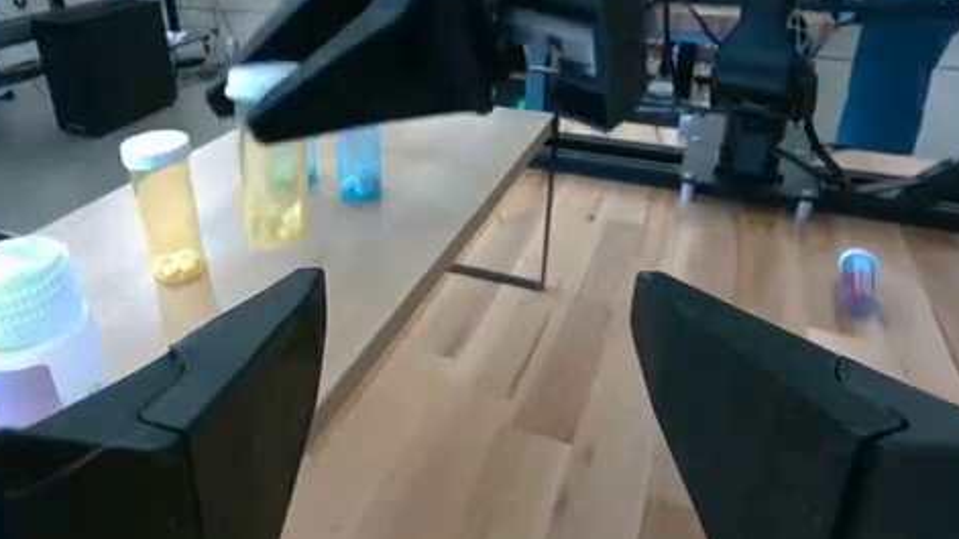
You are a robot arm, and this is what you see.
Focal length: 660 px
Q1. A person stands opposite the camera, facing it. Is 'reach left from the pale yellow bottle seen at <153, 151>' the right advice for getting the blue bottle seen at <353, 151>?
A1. yes

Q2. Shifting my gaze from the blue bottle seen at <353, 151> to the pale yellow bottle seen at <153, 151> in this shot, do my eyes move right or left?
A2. left

